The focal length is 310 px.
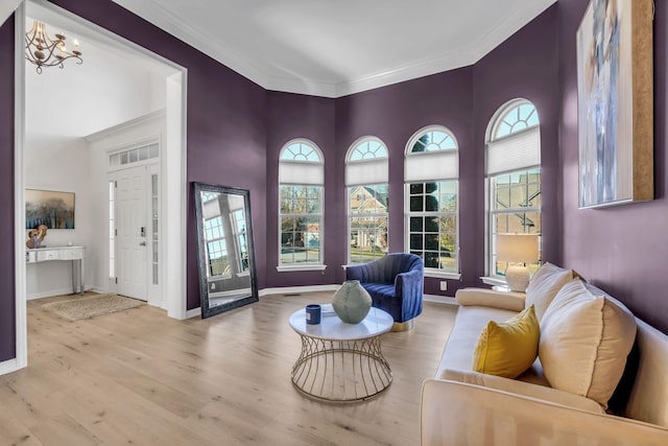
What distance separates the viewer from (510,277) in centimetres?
323

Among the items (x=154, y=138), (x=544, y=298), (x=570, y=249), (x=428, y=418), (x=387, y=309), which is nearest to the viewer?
(x=428, y=418)

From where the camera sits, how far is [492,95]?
409 cm

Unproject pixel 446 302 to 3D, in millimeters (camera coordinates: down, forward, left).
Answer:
(1150, 4559, -1626)

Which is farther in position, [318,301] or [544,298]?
[318,301]

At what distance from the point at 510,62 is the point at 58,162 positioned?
22.6ft

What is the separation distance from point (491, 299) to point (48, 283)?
250 inches

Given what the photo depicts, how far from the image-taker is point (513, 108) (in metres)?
3.93

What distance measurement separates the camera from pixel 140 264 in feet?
15.8

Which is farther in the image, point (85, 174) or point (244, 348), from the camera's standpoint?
point (85, 174)

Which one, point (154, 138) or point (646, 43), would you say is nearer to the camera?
point (646, 43)

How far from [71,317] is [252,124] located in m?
3.52

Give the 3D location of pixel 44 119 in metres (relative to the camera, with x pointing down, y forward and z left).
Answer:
(-1.65, 5.03, 4.63)

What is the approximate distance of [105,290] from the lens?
5.27 metres

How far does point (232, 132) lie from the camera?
4633 millimetres

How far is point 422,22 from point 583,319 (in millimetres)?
3828

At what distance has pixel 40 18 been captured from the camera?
283 cm

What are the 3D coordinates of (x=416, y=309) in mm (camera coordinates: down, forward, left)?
(982, 3564, -940)

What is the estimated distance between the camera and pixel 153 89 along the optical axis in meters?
5.96

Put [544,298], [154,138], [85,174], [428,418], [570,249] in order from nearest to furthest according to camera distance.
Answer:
[428,418] → [544,298] → [570,249] → [154,138] → [85,174]

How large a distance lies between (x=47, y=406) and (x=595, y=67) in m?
4.14

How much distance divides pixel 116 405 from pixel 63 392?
0.51 metres

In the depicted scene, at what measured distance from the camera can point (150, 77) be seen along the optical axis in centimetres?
597
